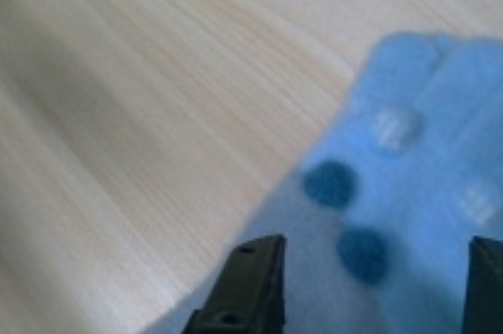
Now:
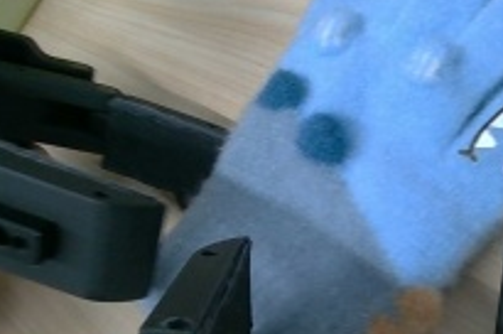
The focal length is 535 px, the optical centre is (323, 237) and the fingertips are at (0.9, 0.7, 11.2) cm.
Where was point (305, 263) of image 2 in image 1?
out of view
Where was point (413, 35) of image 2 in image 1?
[470, 164]
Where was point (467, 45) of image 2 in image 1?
out of view
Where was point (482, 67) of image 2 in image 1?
out of view
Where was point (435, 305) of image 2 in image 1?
out of view
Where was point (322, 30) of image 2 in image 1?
[383, 129]
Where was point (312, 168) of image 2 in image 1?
[347, 278]
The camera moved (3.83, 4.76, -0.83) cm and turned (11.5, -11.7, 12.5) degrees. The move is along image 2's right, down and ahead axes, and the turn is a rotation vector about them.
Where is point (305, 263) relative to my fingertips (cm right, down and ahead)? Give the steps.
Match in image 1: out of view, so can't triangulate
Depth by eye ≈ 12.7 cm
Right of the camera = (x − centre x) × depth / focal length = (305 − 323) × 12.7 / 535 = -0.4 cm
Down from the camera = (y − centre y) × depth / focal length = (263 − 237) × 12.7 / 535 = 0.6 cm
Offset = (right, down, depth) − fingertips = (-0.4, 0.6, 12.7) − (0.9, 0.7, 11.2) = (-1.3, -0.1, 1.5) cm
If I closed now, would that point be between the fingertips? maybe
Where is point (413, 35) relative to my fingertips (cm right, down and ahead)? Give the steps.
Match in image 1: (470, 164)
Lens distortion: small
Corrected for the turn = (470, 164) rotated by (-11.5, 11.7, -12.5) degrees = (583, 225)
Disparity in y = 225 − 35 = 190 px
Pixels from centre = 225 − 237 = -12 px
Depth = (focal length × move down − pixels from centre × move ahead) / disparity = (535 × 4.76 − (-12) × (-0.83)) / 190 = (2546.6 − 9.96) / 190 = 2536.64 / 190 = 13.4 cm
Right of the camera = (x − centre x) × depth / focal length = (413 − 323) × 13.4 / 535 = 2.3 cm
Down from the camera = (y − centre y) × depth / focal length = (35 − 237) × 13.4 / 535 = -5.1 cm
Offset = (right, down, depth) − fingertips = (2.3, -5.1, 13.4) − (0.9, 0.7, 11.2) = (1.4, -5.8, 2.2) cm
If I closed now, would that point be between the fingertips? no
